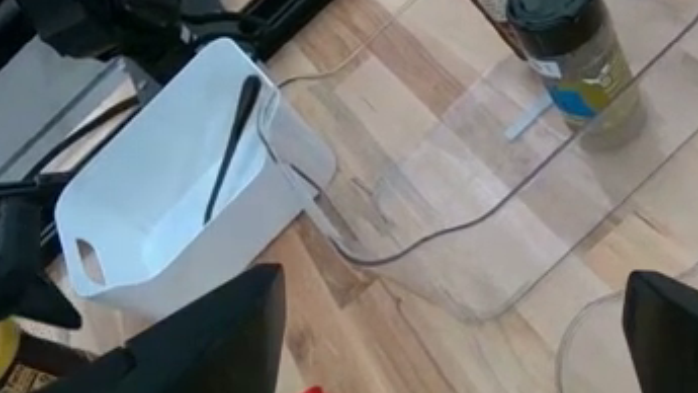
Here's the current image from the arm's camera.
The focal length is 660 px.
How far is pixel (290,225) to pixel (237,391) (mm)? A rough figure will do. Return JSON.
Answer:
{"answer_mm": 411}
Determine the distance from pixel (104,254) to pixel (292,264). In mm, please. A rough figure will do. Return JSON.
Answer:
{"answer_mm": 162}
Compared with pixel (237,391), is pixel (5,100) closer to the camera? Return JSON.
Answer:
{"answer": false}
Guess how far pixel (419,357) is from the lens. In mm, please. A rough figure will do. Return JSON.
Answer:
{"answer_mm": 378}
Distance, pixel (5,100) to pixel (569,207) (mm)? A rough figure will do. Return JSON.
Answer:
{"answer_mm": 2962}
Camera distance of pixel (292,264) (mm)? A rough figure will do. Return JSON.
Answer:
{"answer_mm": 476}
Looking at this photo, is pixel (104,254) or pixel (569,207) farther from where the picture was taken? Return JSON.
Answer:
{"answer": "pixel (104,254)"}
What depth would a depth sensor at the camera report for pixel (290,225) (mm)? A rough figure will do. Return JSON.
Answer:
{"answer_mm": 496}
